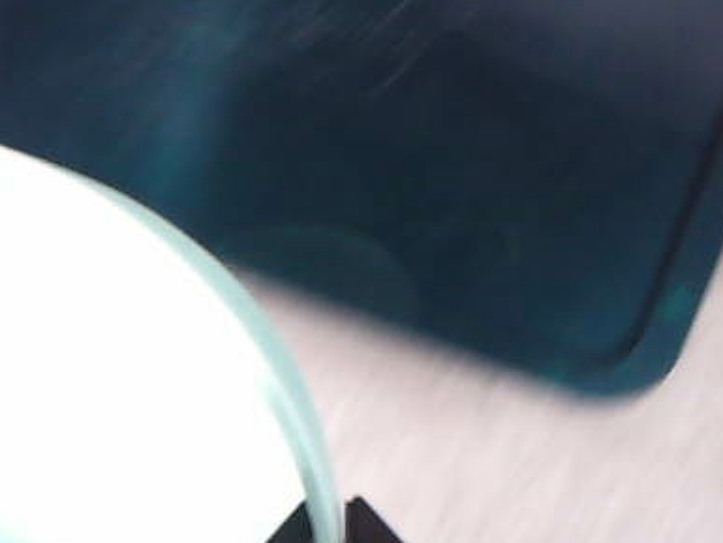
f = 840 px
Kindly provide the distance between the point at (404, 515) and the point at (293, 267). [mm]
=> Somewhere around 85 millimetres.
Camera distance of the point at (492, 387)? [mm]
=> The depth is 258 millimetres.
Tell me the distance from the viewpoint to the point at (79, 25). [mm]
=> About 261 millimetres.
Which is nearest the camera out of the point at (246, 124) and the point at (42, 474)?
=> The point at (42, 474) is closest.
